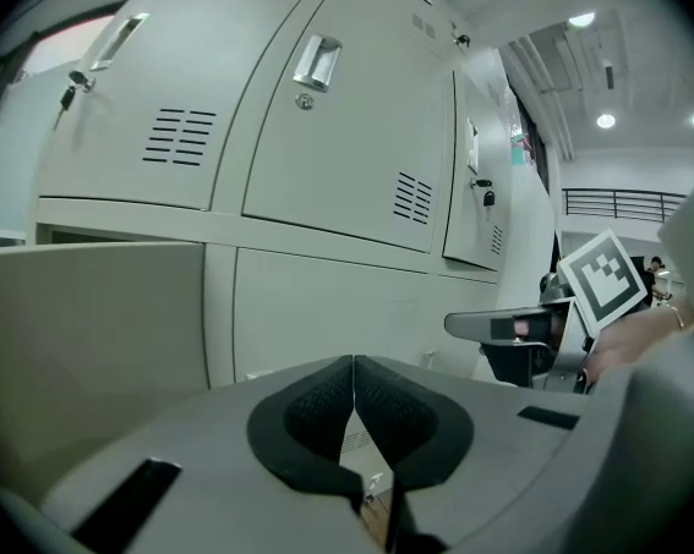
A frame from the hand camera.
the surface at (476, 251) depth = 0.32 m
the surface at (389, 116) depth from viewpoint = 0.20 m
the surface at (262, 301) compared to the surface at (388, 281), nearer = the surface at (262, 301)
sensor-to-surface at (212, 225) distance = 0.15 m
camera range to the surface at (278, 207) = 0.17 m
